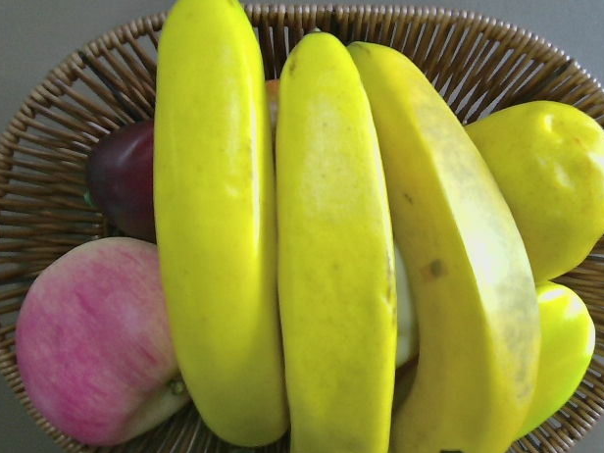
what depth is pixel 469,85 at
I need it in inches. approximately 8.6 inches
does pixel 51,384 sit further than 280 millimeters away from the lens no
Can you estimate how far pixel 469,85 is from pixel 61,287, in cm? approximately 20.0 centimeters
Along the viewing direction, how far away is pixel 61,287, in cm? approximately 16.9 centimeters
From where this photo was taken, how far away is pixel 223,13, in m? approximately 0.152 meters
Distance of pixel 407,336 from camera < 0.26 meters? yes
